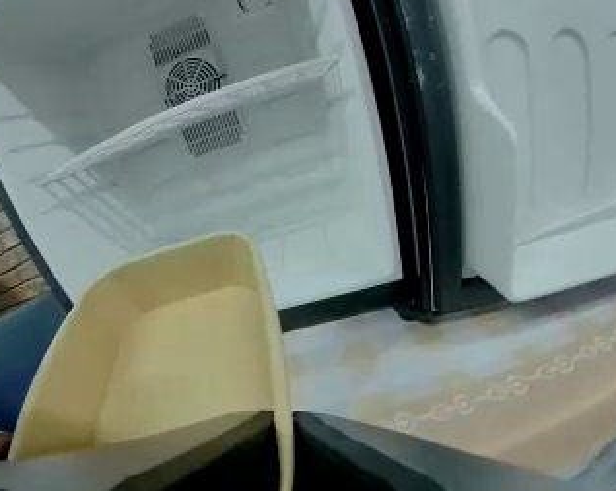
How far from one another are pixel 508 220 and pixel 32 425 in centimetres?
31.1

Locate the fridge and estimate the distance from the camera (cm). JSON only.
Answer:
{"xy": [199, 140], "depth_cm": 43.6}

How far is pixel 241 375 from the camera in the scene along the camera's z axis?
142mm

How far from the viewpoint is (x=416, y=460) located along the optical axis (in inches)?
2.50

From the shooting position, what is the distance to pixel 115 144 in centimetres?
27.6

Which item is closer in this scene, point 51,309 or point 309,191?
point 309,191

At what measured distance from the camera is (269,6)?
1.173 feet

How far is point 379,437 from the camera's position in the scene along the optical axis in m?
0.079

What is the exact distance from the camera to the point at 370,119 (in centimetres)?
24.1

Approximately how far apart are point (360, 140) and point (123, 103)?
0.383 m

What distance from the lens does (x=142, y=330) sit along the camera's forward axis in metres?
0.172

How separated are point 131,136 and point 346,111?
22.6 cm

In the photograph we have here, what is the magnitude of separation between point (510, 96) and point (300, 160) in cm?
31.7

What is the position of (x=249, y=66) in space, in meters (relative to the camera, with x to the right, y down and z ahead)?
(-0.081, -0.261, 0.393)

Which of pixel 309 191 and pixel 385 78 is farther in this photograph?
pixel 309 191

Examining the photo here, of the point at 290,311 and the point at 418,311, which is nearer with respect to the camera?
the point at 418,311

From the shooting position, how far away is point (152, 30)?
14.05 inches

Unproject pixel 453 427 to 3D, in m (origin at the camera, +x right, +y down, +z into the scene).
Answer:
(0.119, 0.143, 0.198)
